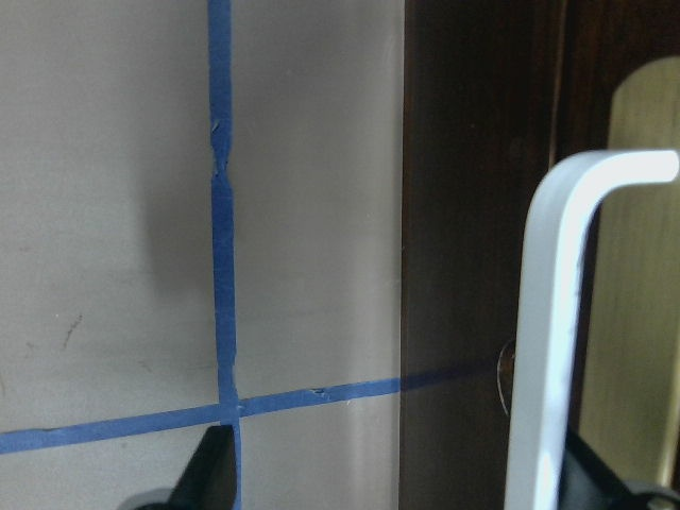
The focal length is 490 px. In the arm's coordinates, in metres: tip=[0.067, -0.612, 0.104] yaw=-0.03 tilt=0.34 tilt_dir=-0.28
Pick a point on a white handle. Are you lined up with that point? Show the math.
White handle: at (567, 197)
Spot straight below the gripper: (298, 325)
Error right in the picture ≈ 0.037 m
Error up in the picture ≈ 0.077 m
Picture right, in the arm's axes = (cos(yaw), sin(yaw)) = (cos(-0.03), sin(-0.03)) = (1.000, -0.030)
Picture up, in the arm's axes = (-sin(yaw), cos(yaw)) = (0.030, 1.000)
Move = error right * picture right + error up * picture up = 0.037 * (1.000, -0.030) + 0.077 * (0.030, 1.000) = (0.039, 0.076) m
Goal = tip + move = (0.067, -0.612) + (0.039, 0.076) = (0.106, -0.536) m
Distance to move = sqrt(0.039^2 + 0.076^2) = 0.085 m
Lined up (within 0.02 m)? 0.085 >= 0.02, so no
